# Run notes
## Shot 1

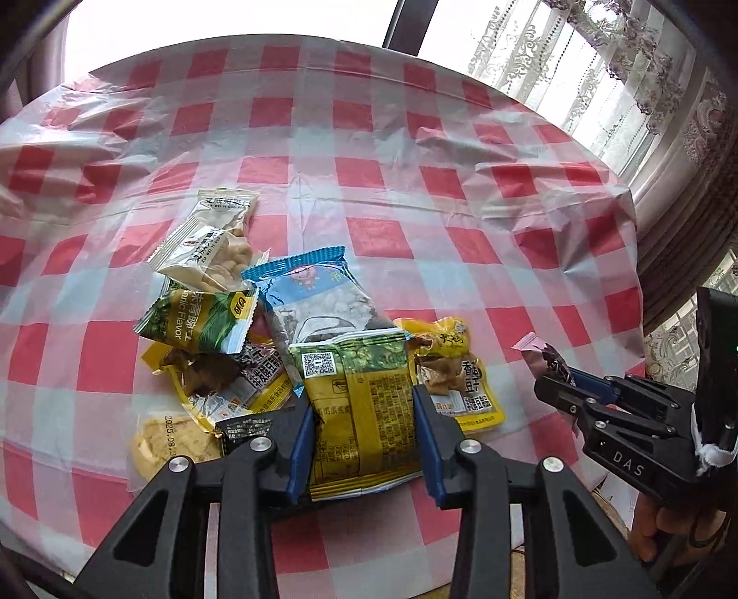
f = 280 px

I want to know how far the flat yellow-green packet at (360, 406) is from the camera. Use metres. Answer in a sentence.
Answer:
Seen from the camera, the flat yellow-green packet at (360, 406) lies at a depth of 0.103 m.
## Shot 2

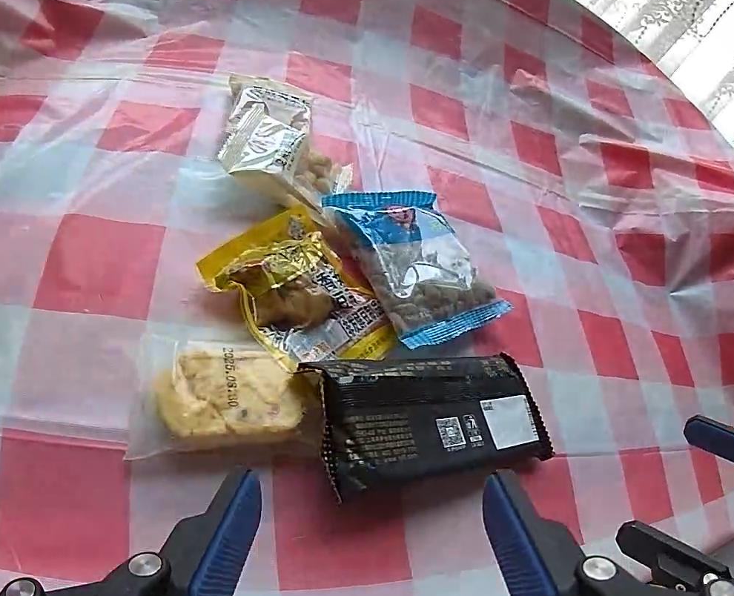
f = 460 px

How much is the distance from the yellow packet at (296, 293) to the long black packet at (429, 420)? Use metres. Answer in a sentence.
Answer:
Going straight from the yellow packet at (296, 293) to the long black packet at (429, 420) covers 0.080 m.
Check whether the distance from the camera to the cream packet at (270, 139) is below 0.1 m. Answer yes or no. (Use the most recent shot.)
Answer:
No
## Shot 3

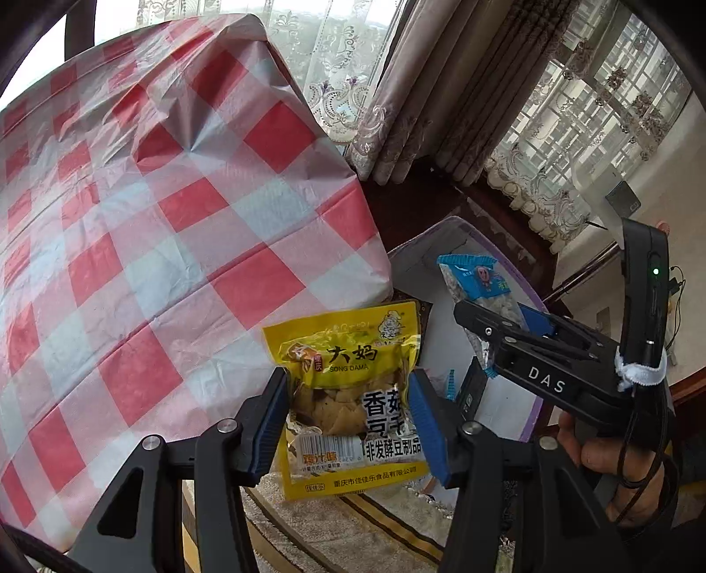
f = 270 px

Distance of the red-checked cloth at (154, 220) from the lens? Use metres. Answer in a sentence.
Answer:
The red-checked cloth at (154, 220) is at a depth of 0.191 m.
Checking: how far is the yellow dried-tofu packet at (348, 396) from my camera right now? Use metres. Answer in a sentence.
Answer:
The camera is separated from the yellow dried-tofu packet at (348, 396) by 0.111 m.
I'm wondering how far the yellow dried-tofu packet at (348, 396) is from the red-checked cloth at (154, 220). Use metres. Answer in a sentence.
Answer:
The 3D distance between the red-checked cloth at (154, 220) and the yellow dried-tofu packet at (348, 396) comes to 0.224 m.
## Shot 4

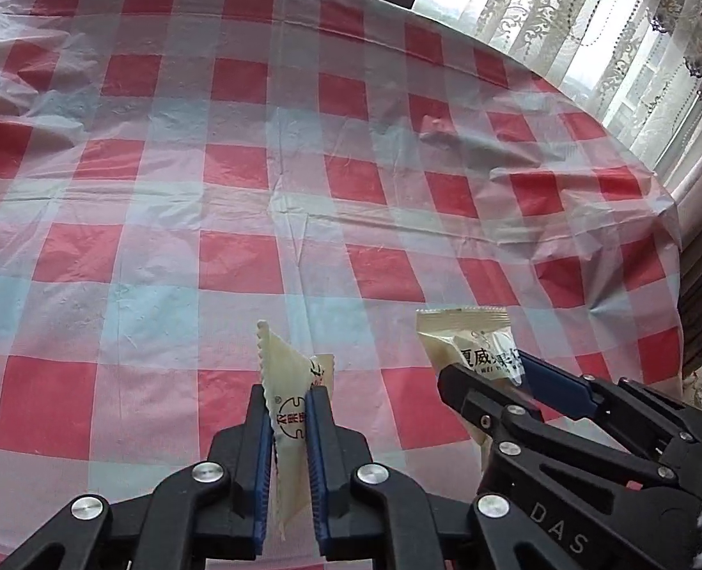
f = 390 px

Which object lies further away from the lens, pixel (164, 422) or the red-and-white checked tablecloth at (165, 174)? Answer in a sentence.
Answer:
Of pixel (164, 422) and the red-and-white checked tablecloth at (165, 174), the camera is farther from the red-and-white checked tablecloth at (165, 174).
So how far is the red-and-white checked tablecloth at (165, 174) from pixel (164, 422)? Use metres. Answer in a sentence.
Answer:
Going straight from the red-and-white checked tablecloth at (165, 174) to pixel (164, 422) covers 0.207 m.
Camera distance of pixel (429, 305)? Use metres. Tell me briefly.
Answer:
Looking through the camera, pixel (429, 305) is about 0.302 m away.
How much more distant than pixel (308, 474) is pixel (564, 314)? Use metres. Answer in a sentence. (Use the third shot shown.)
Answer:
The difference in camera distance, pixel (564, 314) minus pixel (308, 474), is 1.060 m.
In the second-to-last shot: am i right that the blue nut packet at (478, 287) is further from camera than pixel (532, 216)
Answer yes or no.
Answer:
No
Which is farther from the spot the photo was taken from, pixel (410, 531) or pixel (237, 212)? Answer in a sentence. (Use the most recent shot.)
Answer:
Of pixel (410, 531) and pixel (237, 212), the more distant from the viewpoint is pixel (237, 212).
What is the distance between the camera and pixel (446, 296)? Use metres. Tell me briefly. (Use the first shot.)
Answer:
Pixel (446, 296) lies at roughly 0.238 m from the camera.
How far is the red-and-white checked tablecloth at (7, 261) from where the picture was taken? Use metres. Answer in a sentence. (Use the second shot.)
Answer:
The estimated depth of the red-and-white checked tablecloth at (7, 261) from the camera is 0.166 m.
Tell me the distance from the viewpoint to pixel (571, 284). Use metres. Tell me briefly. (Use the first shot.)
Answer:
The depth of pixel (571, 284) is 0.303 m.
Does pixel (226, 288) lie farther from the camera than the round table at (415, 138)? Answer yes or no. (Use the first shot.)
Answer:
No
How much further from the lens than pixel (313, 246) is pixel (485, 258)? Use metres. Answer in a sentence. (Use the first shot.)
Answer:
The depth of pixel (485, 258) minus the depth of pixel (313, 246) comes out to 0.052 m.
